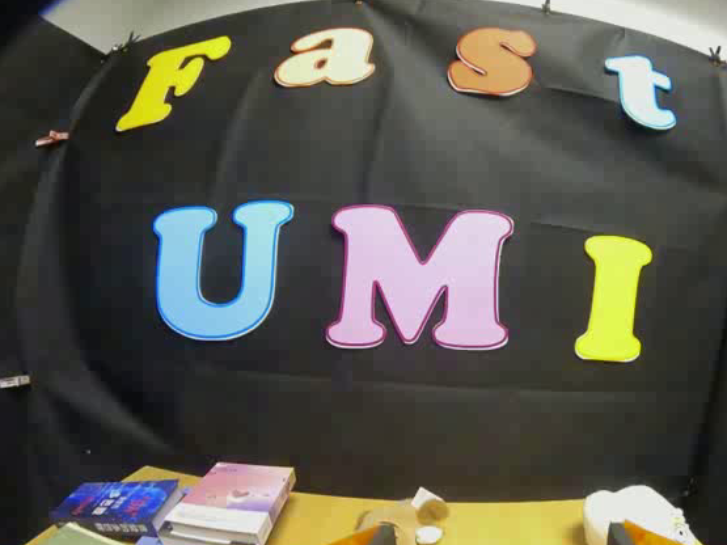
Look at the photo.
deeper of point <311, 508> and point <149, 366>:
Point <149, 366>
depth reading for point <184, 456>:
918 mm
depth to point <425, 455>:
798 mm
